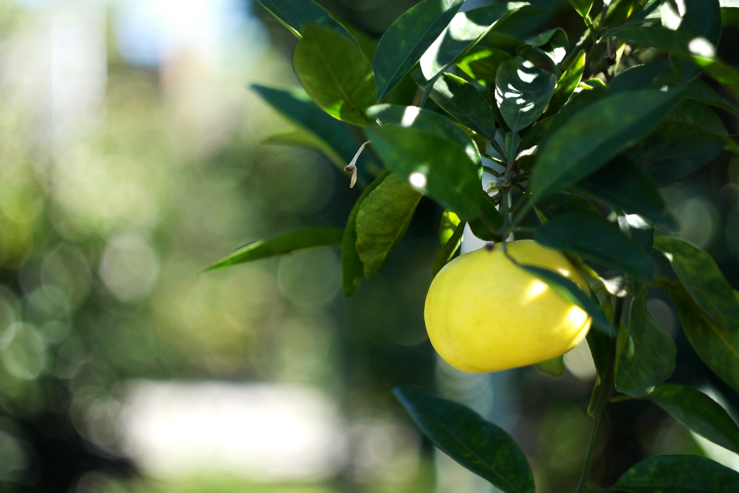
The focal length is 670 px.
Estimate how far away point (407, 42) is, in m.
0.343
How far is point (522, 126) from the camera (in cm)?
33.5
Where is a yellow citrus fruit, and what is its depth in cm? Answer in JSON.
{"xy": [502, 309], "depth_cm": 31.0}
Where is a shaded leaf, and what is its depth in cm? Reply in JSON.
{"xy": [598, 138], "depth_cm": 26.1}
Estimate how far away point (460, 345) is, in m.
0.325
